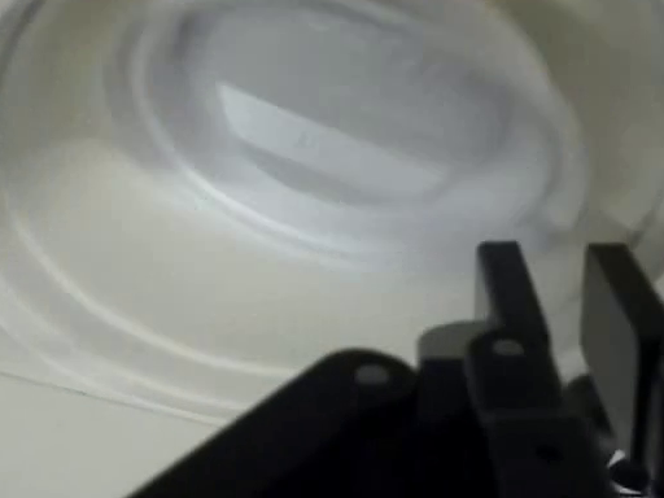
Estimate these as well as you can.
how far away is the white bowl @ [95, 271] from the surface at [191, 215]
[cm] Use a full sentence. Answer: The distance of the surface at [191, 215] from the white bowl @ [95, 271] is about 2.6 cm.
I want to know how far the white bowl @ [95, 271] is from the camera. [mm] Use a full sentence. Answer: Along the camera's viewing axis, the white bowl @ [95, 271] is 219 mm out.
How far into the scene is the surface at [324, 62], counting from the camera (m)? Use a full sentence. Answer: The z-distance from the camera to the surface at [324, 62] is 0.199 m.
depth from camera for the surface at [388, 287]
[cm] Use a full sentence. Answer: In this image, the depth of the surface at [388, 287] is roughly 23.7 cm.
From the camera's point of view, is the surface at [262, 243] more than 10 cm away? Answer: yes
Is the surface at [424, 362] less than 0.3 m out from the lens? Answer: yes
